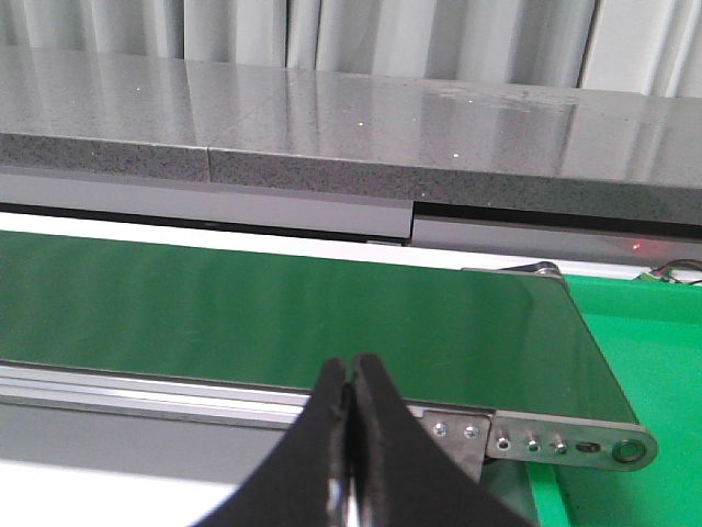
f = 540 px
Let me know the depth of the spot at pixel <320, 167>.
Along the camera's viewing axis, the spot at pixel <320, 167> is 56.9 centimeters out.
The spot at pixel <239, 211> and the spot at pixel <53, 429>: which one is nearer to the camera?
From the camera's viewpoint, the closer of the spot at pixel <239, 211> and the spot at pixel <53, 429> is the spot at pixel <53, 429>.
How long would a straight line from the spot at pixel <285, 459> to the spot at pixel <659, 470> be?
As the crow flies, the spot at pixel <285, 459> to the spot at pixel <659, 470> is 34.6 centimeters.
